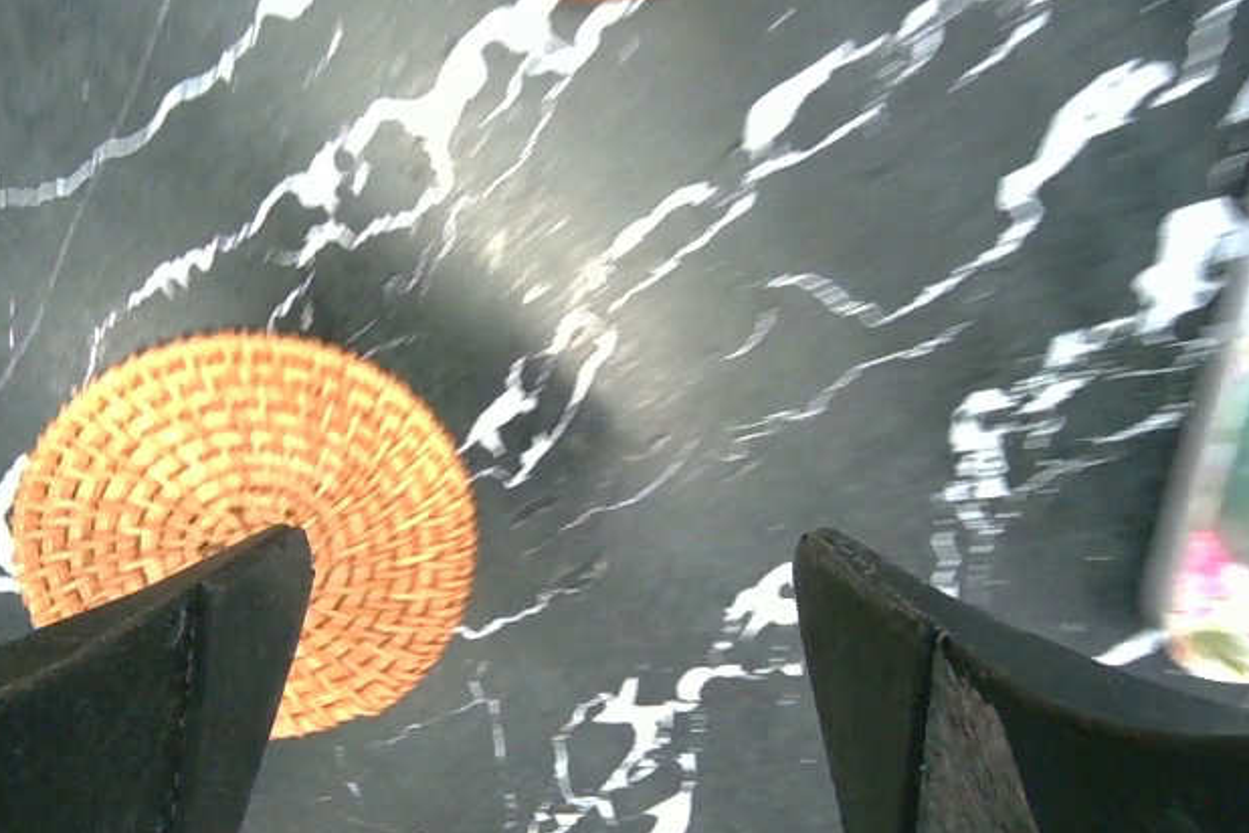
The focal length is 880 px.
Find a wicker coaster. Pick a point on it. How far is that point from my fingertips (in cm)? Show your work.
Where the fingertips would meet: pixel (545, 545), depth ≈ 14.9 cm
Wicker coaster: pixel (235, 433), depth ≈ 19.1 cm
Ahead = object depth - fingertip depth = 19.1 - 14.9 = 4.2 cm
Right of the fingertips ≈ -7.0 cm
Down from the fingertips ≈ -1.9 cm
Total distance = √(ahead² + right² + down²) = √(4.2² + (-7.0)² + (-1.9)²) = 8.4 cm
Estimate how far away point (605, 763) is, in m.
0.236
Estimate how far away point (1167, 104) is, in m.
0.231
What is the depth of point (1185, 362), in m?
0.250
